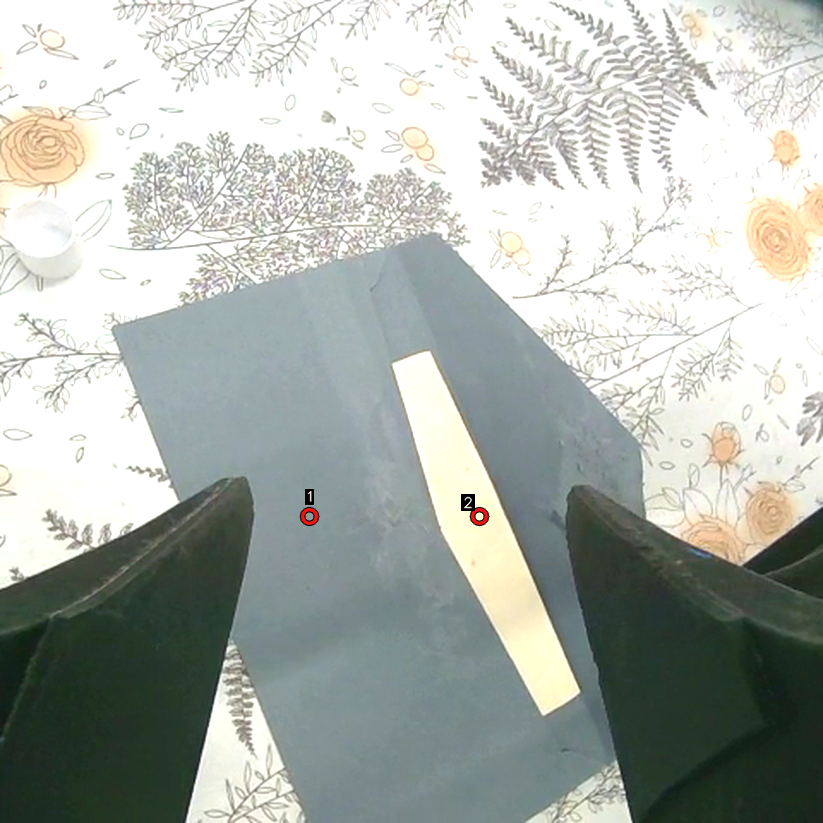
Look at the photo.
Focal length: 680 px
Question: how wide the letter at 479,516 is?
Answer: 2.5 centimetres

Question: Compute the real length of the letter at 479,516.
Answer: 14.5 centimetres

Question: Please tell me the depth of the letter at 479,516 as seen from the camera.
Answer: 25.9 centimetres

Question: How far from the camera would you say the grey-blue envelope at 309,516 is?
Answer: 24.0 centimetres

